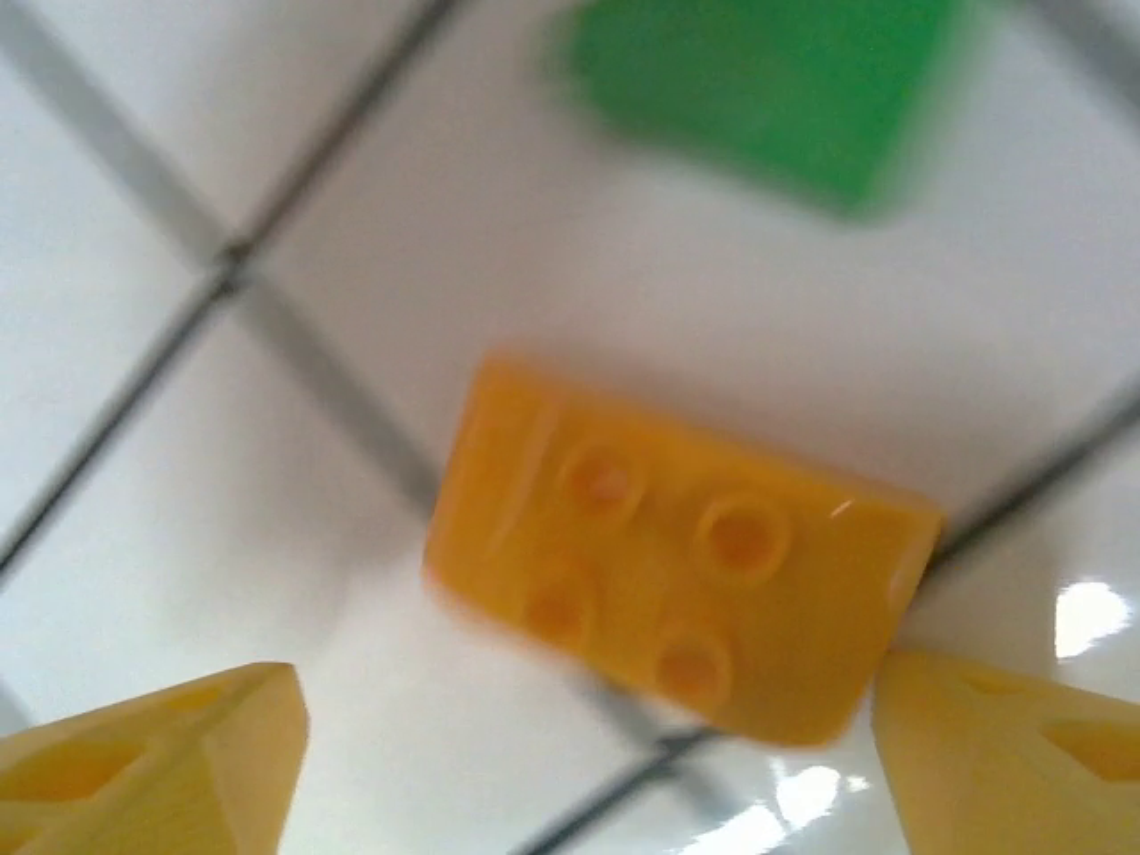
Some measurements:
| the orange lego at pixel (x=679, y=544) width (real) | 3 centimetres. |
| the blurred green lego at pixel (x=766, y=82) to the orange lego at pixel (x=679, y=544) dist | 5 centimetres. |
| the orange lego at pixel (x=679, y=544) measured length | 6 centimetres. |
